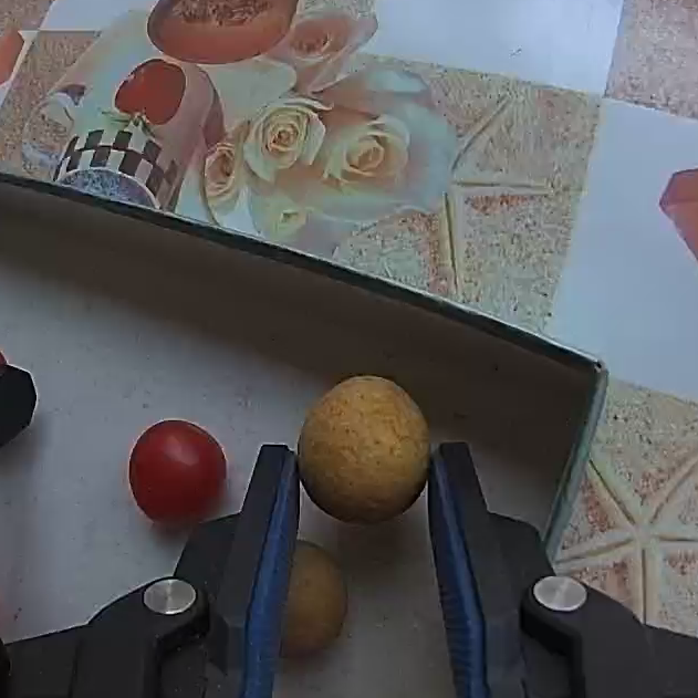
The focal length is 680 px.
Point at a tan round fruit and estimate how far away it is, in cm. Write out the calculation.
Position in the image: (363, 449)
Endpoints: (363, 375), (363, 524)
Span in the image = 524 - 375 = 149 px
Physical span ~ 2.7 cm
Distance from the camera = focal length * physical span / span in the image = 680 * 2.7 / 149 = 12.3 cm
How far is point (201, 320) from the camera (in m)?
0.167
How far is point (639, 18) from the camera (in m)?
0.151
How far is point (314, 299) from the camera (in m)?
0.143
